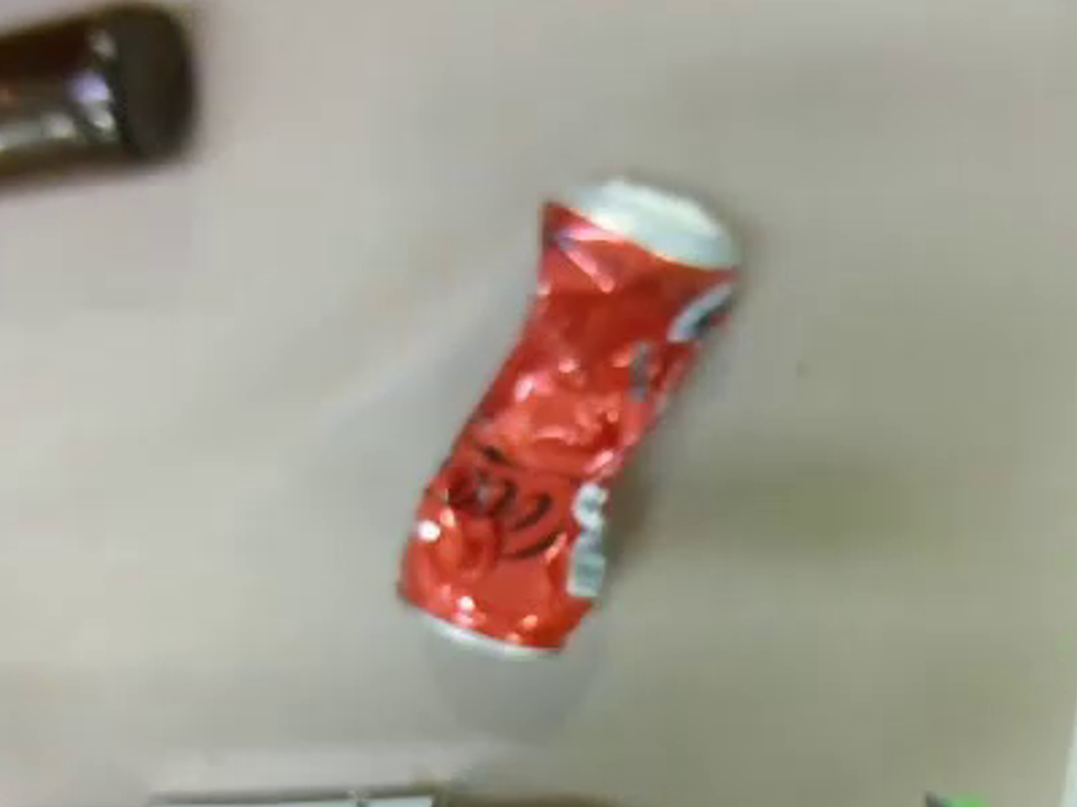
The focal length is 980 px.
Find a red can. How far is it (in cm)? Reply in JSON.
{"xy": [562, 422], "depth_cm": 25.0}
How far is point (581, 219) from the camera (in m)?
0.221
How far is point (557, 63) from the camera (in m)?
0.252
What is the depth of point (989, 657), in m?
0.296
